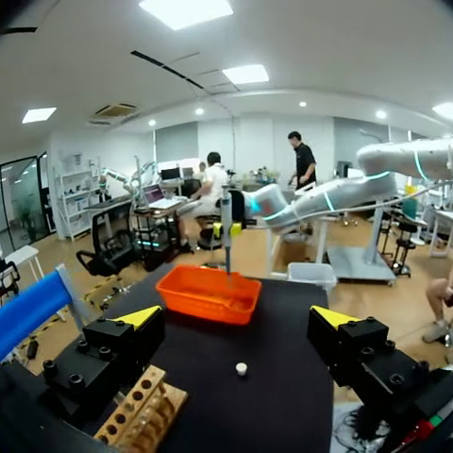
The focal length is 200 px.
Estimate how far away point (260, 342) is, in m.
0.461
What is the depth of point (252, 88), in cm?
290.9
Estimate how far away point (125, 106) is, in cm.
286.3
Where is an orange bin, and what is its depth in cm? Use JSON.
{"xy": [231, 293], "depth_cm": 64.1}
